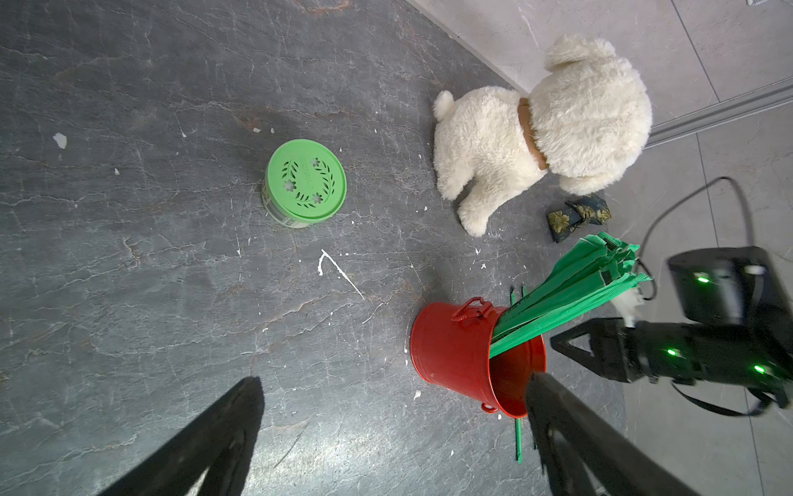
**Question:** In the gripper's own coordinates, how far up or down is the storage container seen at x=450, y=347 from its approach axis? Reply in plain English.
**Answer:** The gripper should go 129 millimeters down.

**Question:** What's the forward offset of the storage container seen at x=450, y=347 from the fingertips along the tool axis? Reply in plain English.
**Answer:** 138 millimeters along the approach axis.

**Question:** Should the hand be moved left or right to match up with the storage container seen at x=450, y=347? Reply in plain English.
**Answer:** Confirmed: right.

